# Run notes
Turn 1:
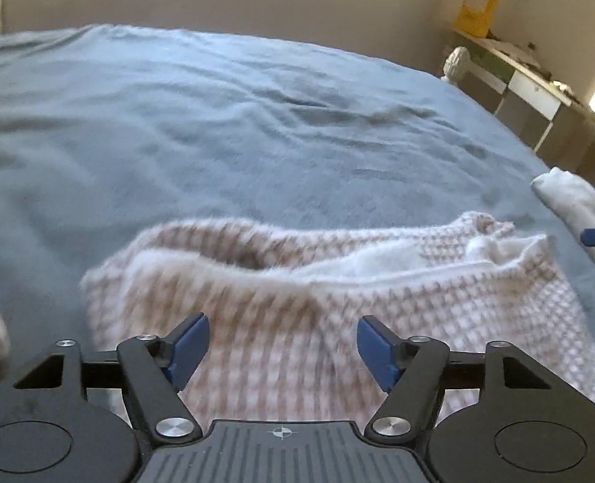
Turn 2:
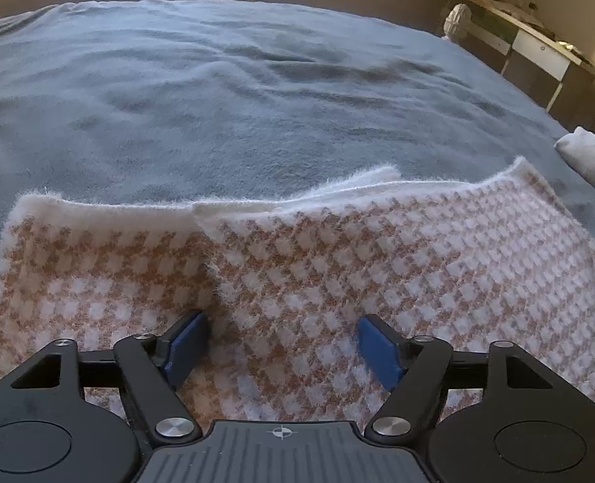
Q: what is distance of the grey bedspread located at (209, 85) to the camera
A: Around 365 millimetres.
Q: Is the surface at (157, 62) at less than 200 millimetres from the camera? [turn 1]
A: No.
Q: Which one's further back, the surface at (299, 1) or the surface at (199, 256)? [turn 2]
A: The surface at (299, 1).
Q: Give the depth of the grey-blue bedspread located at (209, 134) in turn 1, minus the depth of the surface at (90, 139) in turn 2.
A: 175 millimetres.
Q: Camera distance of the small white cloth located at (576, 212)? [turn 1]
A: Around 556 millimetres.
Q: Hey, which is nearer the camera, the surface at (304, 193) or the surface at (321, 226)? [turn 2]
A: The surface at (321, 226).
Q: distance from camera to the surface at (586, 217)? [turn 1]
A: Around 539 millimetres.
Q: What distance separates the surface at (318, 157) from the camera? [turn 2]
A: Around 315 millimetres.
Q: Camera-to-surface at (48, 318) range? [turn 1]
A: Around 221 millimetres.
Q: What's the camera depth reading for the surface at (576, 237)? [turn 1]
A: Around 547 millimetres.
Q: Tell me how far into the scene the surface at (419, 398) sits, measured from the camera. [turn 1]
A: Around 70 millimetres.
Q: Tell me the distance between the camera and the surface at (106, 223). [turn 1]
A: Around 300 millimetres.
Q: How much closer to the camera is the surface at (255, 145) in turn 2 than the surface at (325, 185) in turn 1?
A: 128 millimetres.
